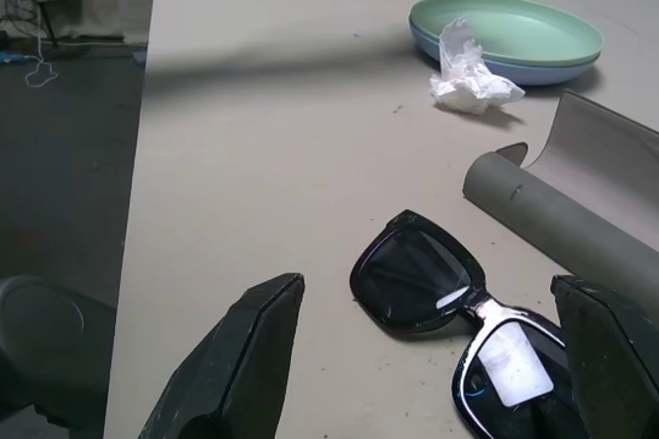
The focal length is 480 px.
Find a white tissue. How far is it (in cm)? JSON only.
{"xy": [466, 87], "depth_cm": 36.6}
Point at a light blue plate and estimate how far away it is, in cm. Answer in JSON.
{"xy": [539, 75], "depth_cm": 40.6}
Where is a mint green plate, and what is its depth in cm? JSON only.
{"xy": [519, 32], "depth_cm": 51.3}
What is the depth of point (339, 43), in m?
0.457
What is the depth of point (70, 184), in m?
1.450
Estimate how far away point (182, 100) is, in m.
0.335
